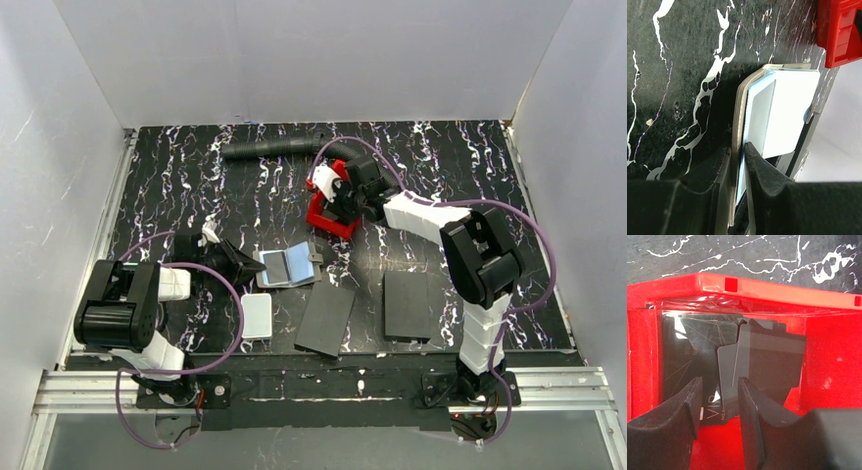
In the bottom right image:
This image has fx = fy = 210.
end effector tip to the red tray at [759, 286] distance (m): 0.071
